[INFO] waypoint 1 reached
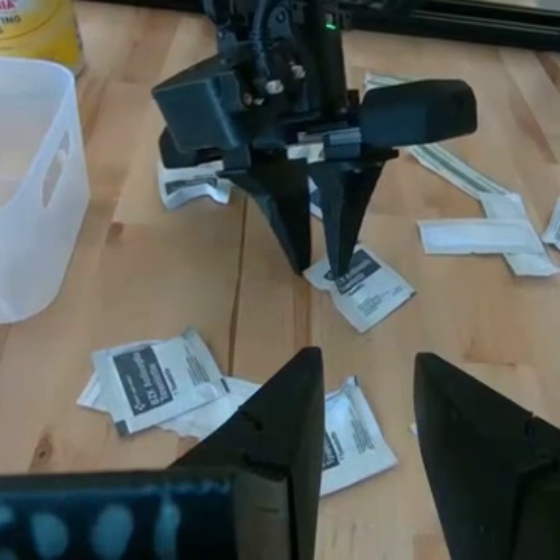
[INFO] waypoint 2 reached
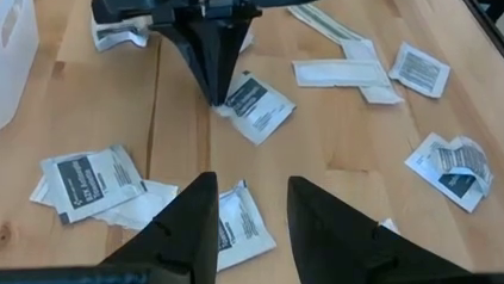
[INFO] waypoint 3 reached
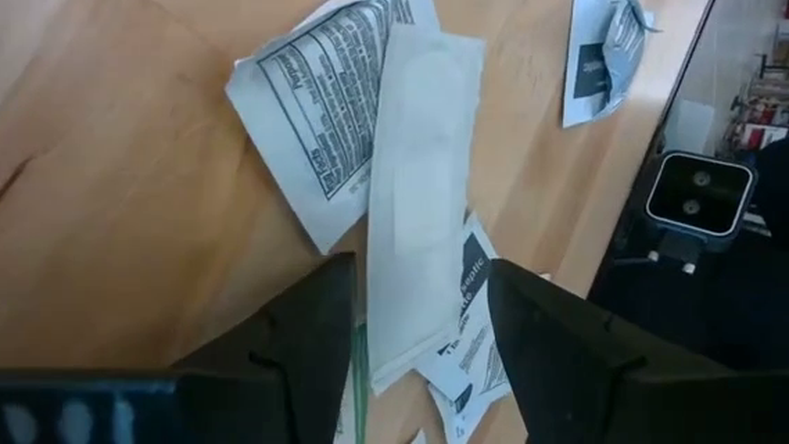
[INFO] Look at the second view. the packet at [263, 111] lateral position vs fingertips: 2.4 cm to the right
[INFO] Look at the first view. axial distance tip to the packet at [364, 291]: 20.3 cm
